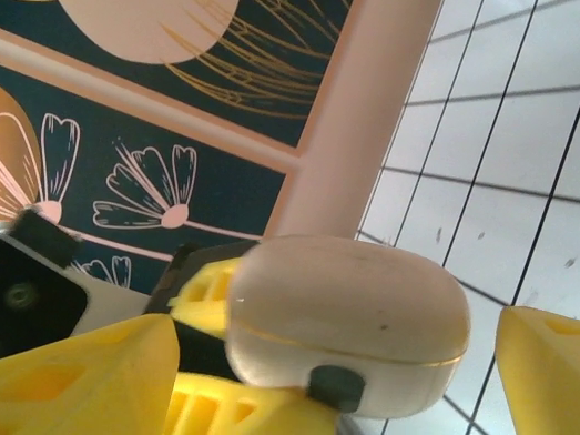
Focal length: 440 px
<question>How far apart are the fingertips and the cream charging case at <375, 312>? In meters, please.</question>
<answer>0.013 m.</answer>
